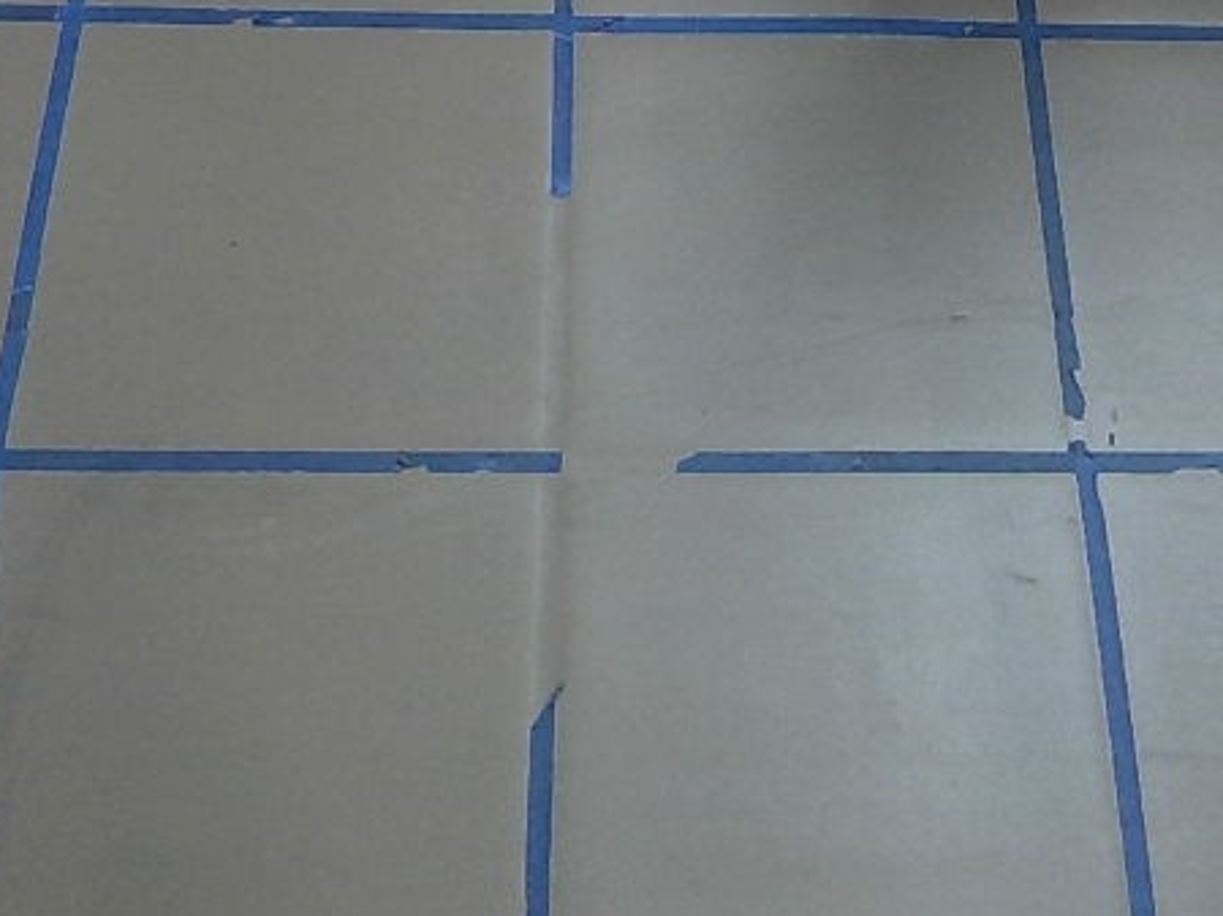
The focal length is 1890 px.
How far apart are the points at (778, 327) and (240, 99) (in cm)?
29.1
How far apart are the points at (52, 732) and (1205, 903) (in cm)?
47.8
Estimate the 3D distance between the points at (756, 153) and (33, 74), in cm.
36.2
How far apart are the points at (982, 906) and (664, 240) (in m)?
0.328
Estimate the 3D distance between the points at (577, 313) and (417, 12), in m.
0.189
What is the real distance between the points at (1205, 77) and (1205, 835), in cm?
37.8
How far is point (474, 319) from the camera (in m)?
0.884
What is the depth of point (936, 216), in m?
0.918
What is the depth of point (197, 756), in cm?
78.1
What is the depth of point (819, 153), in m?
0.935
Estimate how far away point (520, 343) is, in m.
0.876
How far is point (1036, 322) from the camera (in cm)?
89.9
